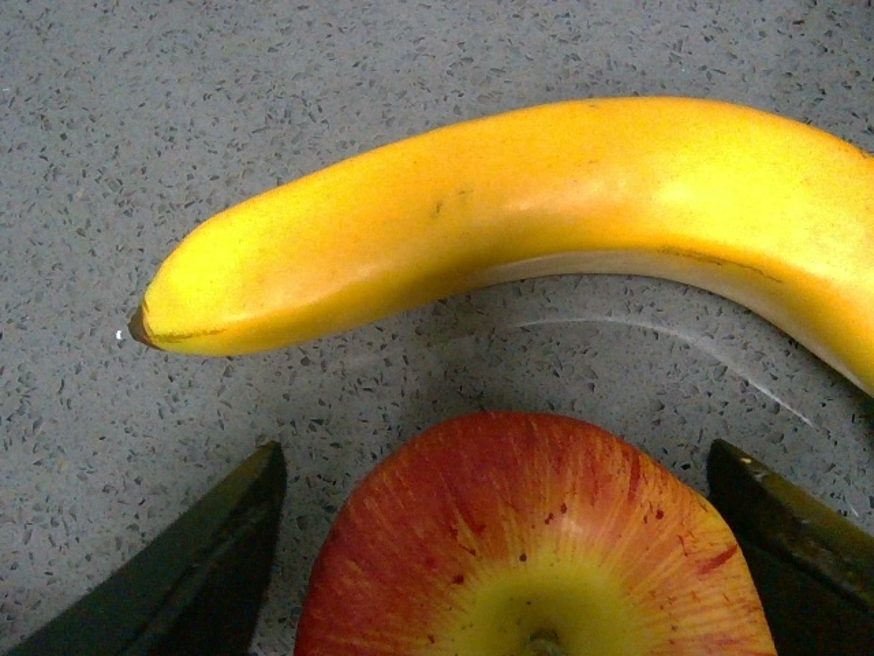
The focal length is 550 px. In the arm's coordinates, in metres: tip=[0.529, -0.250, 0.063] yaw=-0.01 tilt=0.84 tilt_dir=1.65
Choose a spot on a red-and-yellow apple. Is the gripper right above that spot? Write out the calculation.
Red-and-yellow apple: at (511, 533)
Spot straight below the gripper: (484, 450)
Gap right in the picture ≈ 0.003 m
Gap up in the picture ≈ -0.013 m
Picture right, in the arm's axes = (cos(yaw), sin(yaw)) = (cos(-0.01), sin(-0.01)) = (1.000, -0.010)
Picture up, in the arm's axes = (-sin(yaw), cos(yaw)) = (0.010, 1.000)
Move = gap right · picture right + gap up · picture up = 0.003 · (1.000, -0.010) + (-0.013) · (0.010, 1.000) = (0.003, -0.013) m
Target = tip + move = (0.529, -0.250) + (0.003, -0.013) = (0.532, -0.263) m
Length of the move = √(0.003² + (-0.013)²) = 0.013 m
Lined up (within 0.02 m)? 0.013 < 0.02, so yes
